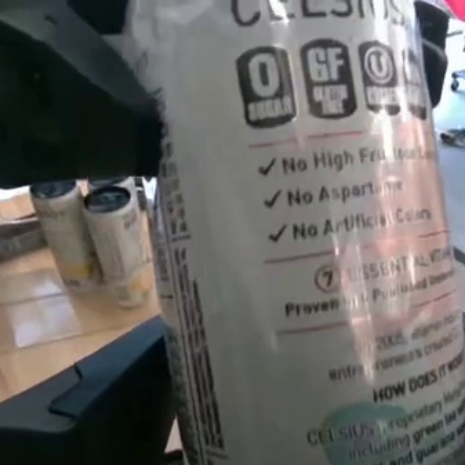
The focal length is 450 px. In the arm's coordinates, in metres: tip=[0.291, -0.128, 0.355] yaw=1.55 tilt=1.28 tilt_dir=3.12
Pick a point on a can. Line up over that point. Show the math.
Can: at (305, 249)
Spot straight below the gripper: (314, 323)
Error right in the image ≈ -0.005 m
Error up in the image ≈ -0.024 m (measured parallel to the ground, though from here the point appears above the landing spot)
Image right, in the arm's axes = (cos(yaw), sin(yaw)) = (cos(1.55), sin(1.55)) = (0.021, 1.000)
Image up, in the arm's axes = (-sin(yaw), cos(yaw)) = (-1.000, 0.021)
Move = error right × image right + error up × image up = -0.005 × (0.021, 1.000) + (-0.024) × (-1.000, 0.021) = (0.024, -0.006) m
Target = tip + move = (0.291, -0.128) + (0.024, -0.006) = (0.315, -0.134) m
Distance to move = √(0.024² + (-0.006)²) = 0.025 m
Lined up before moving (within 0.02 m)? 0.025 ≥ 0.02, so no
